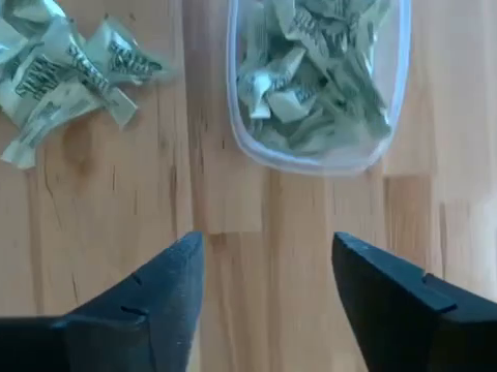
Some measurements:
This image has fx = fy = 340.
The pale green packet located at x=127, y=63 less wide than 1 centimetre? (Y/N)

N.

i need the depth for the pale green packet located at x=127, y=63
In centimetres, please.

18.9 centimetres or so.

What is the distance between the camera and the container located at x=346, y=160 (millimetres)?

It's about 183 millimetres away.

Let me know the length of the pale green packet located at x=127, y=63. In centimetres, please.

It measures roughly 4.2 centimetres.

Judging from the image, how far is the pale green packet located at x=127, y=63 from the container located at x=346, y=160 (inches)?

Straight line: 5.3 inches.

